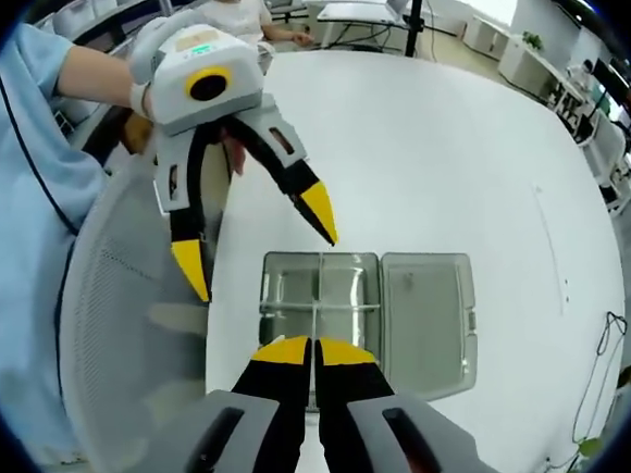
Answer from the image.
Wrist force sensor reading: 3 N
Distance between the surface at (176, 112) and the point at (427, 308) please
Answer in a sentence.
The estimated distance from the point at (427, 308) to the surface at (176, 112) is 27.9 centimeters.
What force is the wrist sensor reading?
3 N
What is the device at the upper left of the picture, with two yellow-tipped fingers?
A hand-held gripper
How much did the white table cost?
I can't tell the table's price from a photo.
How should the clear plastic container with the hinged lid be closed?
Swing the lid over gently and press it shut without forcing the hinge.
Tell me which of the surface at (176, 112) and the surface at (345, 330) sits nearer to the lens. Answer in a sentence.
Of the surface at (176, 112) and the surface at (345, 330), the shallower in depth is the surface at (176, 112).
